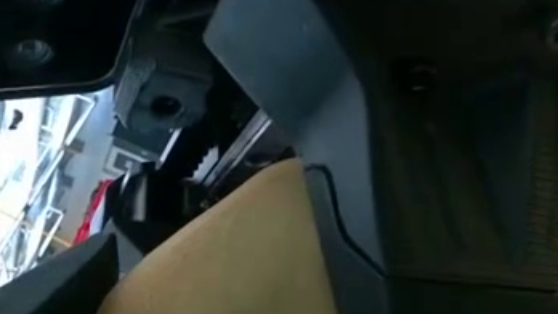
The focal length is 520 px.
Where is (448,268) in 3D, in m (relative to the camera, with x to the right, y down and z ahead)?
(0.020, 0.014, 0.065)

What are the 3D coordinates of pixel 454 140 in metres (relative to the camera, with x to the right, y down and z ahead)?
(0.024, -0.002, 0.074)

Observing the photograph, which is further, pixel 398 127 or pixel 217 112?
pixel 217 112

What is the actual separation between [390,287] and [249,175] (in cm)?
7.7

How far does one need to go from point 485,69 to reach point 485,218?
0.02 meters

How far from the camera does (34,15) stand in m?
0.11

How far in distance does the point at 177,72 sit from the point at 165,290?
6.2cm

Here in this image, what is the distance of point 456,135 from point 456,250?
0.055 feet

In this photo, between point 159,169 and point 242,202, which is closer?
point 242,202

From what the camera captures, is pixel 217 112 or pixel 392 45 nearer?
pixel 392 45

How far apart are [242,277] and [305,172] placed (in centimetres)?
1.8

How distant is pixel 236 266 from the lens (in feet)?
0.25

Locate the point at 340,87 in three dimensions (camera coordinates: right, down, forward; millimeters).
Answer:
(7, -9, 67)

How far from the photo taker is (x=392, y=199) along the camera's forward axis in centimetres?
6.4

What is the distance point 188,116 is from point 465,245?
81 mm

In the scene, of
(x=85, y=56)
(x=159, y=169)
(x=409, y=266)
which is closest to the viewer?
(x=409, y=266)

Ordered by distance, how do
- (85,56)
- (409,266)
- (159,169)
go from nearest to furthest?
(409,266), (85,56), (159,169)

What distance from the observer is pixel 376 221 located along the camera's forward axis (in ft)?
0.21

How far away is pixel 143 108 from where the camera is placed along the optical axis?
0.13m

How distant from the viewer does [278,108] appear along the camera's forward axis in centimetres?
7.4

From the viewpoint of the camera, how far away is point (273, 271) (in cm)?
7.4

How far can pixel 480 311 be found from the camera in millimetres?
66

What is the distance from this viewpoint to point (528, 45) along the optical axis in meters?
0.08
